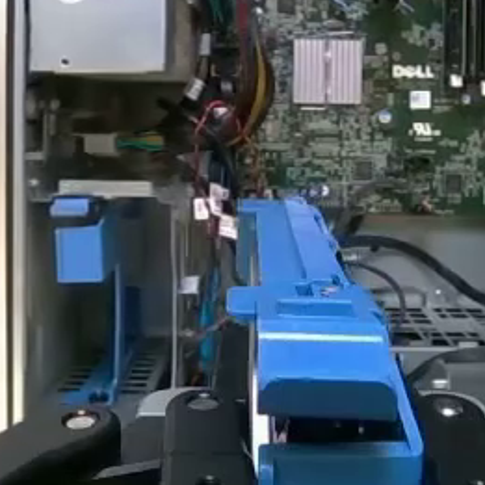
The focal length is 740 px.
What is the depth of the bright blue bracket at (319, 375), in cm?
10.0
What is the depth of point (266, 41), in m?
0.480
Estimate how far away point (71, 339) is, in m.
0.412
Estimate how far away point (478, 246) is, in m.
0.491
